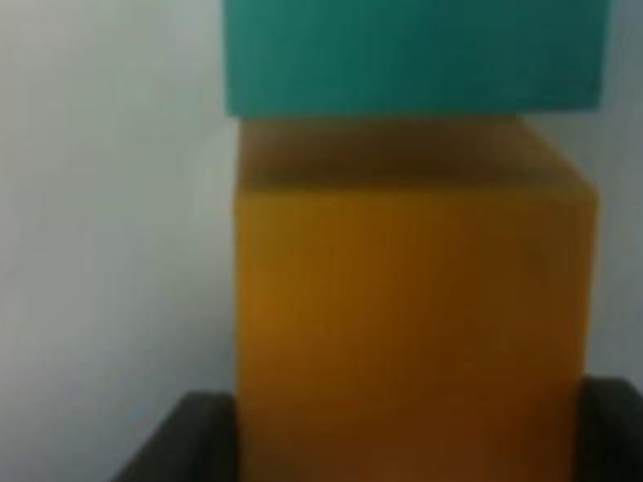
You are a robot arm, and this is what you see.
> Who's closer to the camera, the orange cube at (410,342) or the spot at (118,379)?
Options: the orange cube at (410,342) | the spot at (118,379)
the orange cube at (410,342)
> Is the spot at (402,353) set back farther from the camera than the spot at (634,214)?
Options: No | Yes
No
> How far does the spot at (415,445) sit from the spot at (402,353)? No need to be exact.
1 centimetre
> As seen in the photo, which lies farther from the camera: the spot at (129,401) or the spot at (415,445)?
Options: the spot at (415,445) | the spot at (129,401)
the spot at (129,401)
> Can you tell if the spot at (523,479) is more than 21 centimetres away from the camera?
Options: No | Yes
No
> The spot at (283,182) to the orange cube at (410,342), how far?
Options: 1 centimetre | 2 centimetres
2 centimetres
> Could you estimate how far the spot at (283,182) is from the camera?
Options: 10 centimetres | 23 centimetres
10 centimetres
